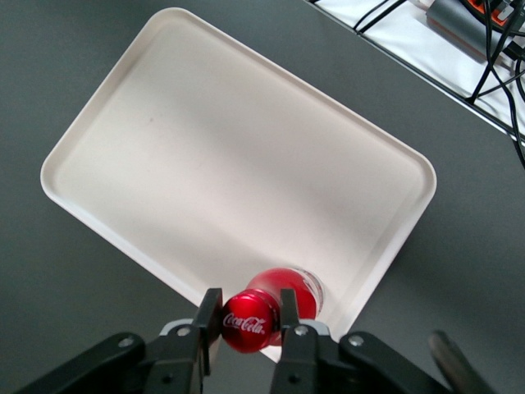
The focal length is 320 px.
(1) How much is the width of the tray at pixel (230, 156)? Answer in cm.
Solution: roughly 27.1 cm
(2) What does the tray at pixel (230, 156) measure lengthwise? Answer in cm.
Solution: roughly 38.2 cm
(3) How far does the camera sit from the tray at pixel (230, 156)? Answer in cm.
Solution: roughly 35.7 cm
